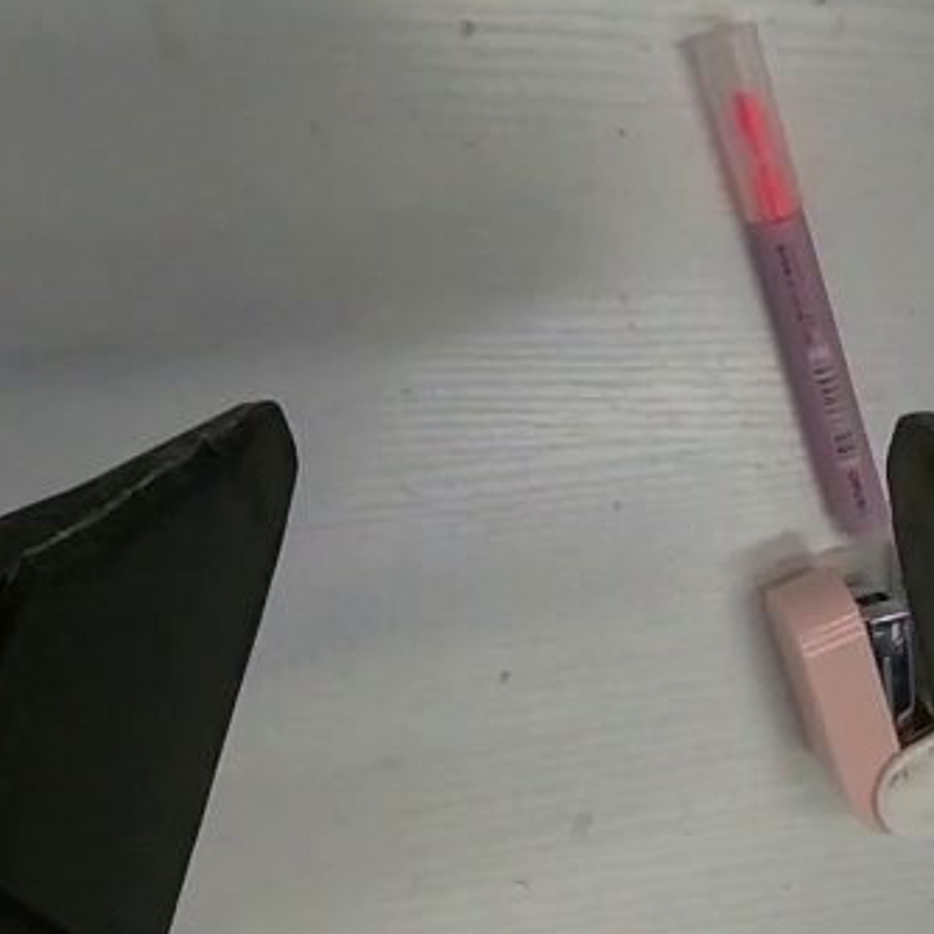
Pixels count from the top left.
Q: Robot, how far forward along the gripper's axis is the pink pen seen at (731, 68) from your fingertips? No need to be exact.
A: Approximately 9 cm.
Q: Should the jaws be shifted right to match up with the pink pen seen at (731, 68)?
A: Yep.
